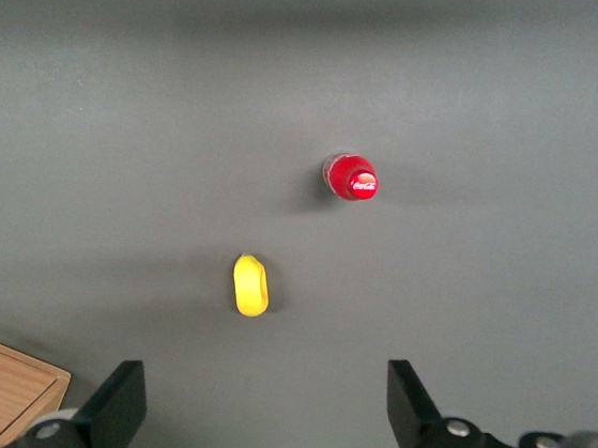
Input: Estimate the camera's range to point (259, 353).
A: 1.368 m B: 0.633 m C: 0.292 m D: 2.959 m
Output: B: 0.633 m
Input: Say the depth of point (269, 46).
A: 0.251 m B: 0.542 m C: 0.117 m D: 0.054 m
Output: B: 0.542 m
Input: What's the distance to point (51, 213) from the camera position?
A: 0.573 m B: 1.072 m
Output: A: 0.573 m
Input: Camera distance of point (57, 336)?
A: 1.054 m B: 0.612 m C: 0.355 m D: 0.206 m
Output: B: 0.612 m
